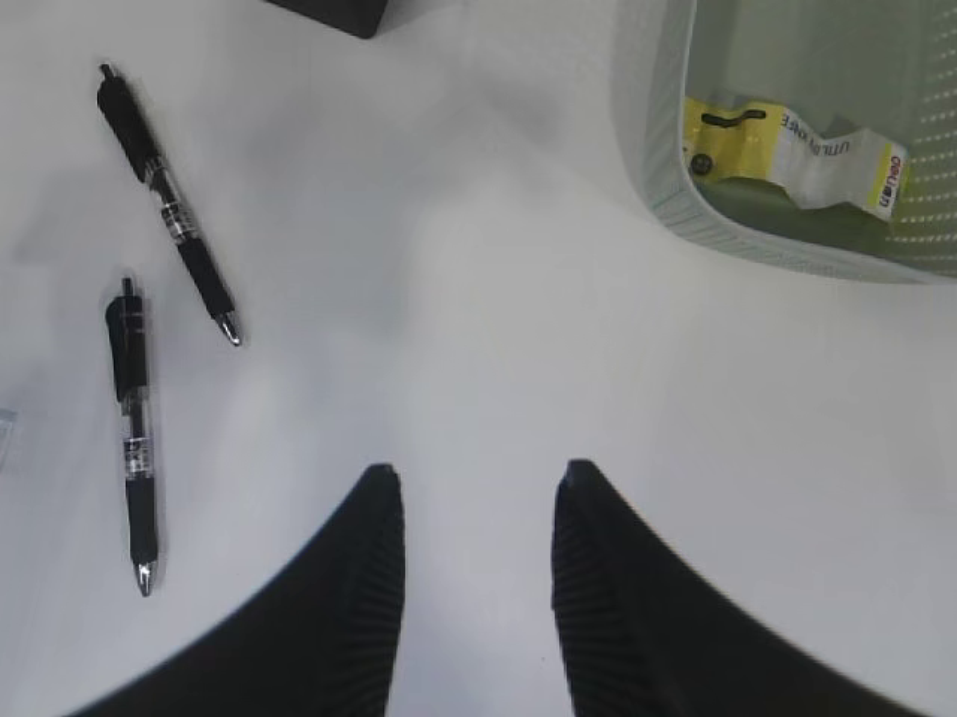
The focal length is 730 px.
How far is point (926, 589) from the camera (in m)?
0.365
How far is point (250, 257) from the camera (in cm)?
35.6
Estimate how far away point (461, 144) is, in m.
0.364
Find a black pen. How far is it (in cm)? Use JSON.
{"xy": [124, 312], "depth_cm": 34.4}
